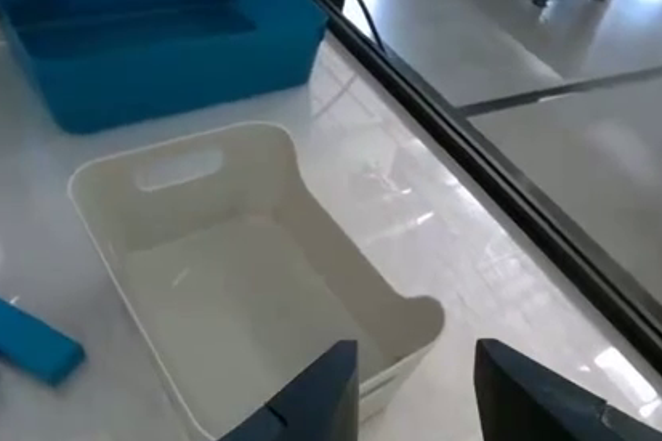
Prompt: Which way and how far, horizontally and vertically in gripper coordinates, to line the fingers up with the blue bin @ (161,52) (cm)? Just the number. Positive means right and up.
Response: [-17.6, 7.8]

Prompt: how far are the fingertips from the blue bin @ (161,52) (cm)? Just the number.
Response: 38.4

